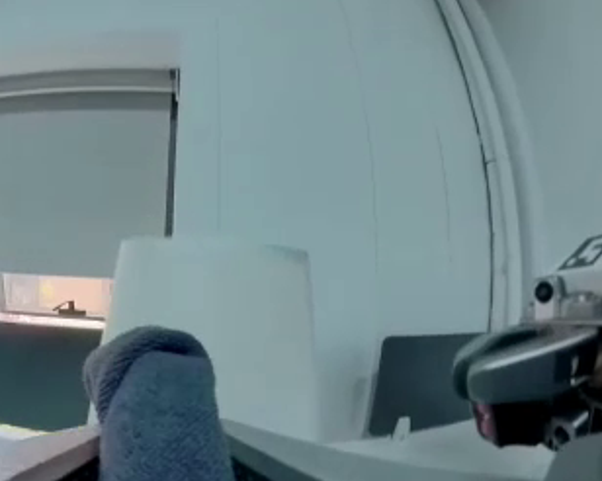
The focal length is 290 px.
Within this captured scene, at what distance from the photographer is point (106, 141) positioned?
74.0 cm

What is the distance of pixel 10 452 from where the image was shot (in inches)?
1.47

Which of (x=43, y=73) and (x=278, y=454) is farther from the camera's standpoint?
(x=43, y=73)

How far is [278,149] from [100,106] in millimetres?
576

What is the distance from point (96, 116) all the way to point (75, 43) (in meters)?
0.231

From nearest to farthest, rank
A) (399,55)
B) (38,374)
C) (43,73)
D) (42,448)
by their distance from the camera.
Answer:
(42,448) < (38,374) < (43,73) < (399,55)

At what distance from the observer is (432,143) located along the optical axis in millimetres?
1000

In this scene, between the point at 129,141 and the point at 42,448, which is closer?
the point at 42,448

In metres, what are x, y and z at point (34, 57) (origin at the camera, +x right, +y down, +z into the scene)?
(-0.723, -0.607, 0.579)

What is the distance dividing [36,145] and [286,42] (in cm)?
82.5

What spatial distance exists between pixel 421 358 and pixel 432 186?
1.671 feet

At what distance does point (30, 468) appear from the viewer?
35 millimetres

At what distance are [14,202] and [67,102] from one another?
373 millimetres

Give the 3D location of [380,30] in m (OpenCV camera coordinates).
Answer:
(0.325, -0.718, 1.002)

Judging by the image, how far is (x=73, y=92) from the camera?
0.712 m

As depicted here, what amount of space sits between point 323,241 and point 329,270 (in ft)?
0.241

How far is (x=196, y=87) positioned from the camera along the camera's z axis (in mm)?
691

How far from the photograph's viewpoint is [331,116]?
842 millimetres

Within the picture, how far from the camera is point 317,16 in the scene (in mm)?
895

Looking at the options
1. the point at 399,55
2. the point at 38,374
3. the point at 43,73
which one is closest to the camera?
the point at 38,374

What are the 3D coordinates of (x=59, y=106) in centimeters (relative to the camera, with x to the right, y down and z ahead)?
(-70.9, -46.8, 68.9)

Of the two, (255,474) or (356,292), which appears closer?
(255,474)

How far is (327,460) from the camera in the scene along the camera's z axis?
2.78 inches
